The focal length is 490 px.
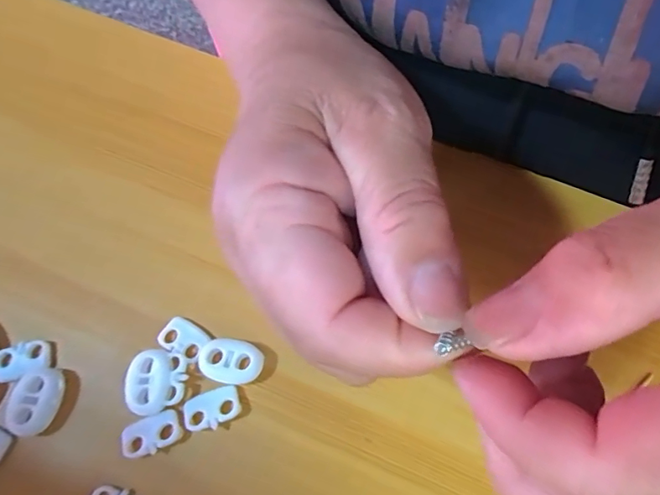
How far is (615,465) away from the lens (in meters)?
0.076

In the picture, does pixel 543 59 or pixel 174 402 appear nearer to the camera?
pixel 543 59

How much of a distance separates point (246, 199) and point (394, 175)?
3.5 centimetres

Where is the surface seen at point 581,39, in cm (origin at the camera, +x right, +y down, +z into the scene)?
(7.6, -6.3, 13.8)

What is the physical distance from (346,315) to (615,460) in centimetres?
5.9

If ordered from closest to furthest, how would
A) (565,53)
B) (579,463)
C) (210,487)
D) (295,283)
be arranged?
(579,463), (295,283), (565,53), (210,487)

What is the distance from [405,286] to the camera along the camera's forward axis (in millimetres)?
110

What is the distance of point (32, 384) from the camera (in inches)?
7.38

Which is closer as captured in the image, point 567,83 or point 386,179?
point 386,179

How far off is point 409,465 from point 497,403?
7.8 cm

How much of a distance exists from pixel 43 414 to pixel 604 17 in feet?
0.729

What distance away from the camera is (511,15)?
0.146 m

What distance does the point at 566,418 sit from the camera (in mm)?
86

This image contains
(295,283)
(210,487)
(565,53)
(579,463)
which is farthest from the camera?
(210,487)

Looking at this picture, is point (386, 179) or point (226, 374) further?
point (226, 374)

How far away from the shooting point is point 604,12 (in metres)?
0.133

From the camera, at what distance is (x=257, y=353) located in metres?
0.180

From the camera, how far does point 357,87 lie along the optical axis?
129mm

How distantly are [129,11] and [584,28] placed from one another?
3.683ft

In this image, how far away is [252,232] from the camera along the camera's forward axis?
115 mm

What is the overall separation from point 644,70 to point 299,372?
5.96 inches

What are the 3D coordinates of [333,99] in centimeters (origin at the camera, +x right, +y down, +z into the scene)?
(0.2, -3.8, 12.7)

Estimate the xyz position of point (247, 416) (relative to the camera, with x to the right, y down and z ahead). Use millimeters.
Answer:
(-27, 60, 178)
